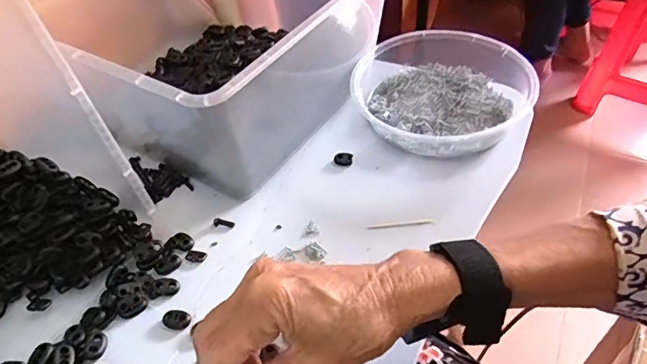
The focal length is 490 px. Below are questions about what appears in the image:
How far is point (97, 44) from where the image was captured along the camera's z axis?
63.1cm

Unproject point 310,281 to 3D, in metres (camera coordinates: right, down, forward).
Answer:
(-0.007, 0.052, 0.253)

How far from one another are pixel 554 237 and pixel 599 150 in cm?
159.6

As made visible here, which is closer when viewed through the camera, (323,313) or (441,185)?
(323,313)

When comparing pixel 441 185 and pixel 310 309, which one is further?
pixel 441 185

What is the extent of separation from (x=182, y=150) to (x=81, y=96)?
16.5cm

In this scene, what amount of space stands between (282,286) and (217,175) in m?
0.233

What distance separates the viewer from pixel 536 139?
5.104ft

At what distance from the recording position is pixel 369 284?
25.8cm

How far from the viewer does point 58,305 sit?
0.394 m

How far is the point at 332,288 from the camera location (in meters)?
0.253

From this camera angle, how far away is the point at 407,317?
253 millimetres

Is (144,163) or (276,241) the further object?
(144,163)

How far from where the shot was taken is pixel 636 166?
5.390ft

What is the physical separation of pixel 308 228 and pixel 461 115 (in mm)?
214

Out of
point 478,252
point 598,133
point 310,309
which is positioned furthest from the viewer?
point 598,133

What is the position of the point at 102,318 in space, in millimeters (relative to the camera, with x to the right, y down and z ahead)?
(-171, 106, 380)

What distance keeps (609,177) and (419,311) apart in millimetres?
1568

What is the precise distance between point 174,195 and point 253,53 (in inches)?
7.04

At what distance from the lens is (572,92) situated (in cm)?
196.3

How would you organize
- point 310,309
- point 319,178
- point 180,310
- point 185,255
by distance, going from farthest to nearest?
point 319,178 > point 185,255 > point 180,310 > point 310,309

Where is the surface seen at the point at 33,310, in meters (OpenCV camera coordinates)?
(-0.231, 0.103, 0.392)

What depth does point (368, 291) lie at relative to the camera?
0.835 ft
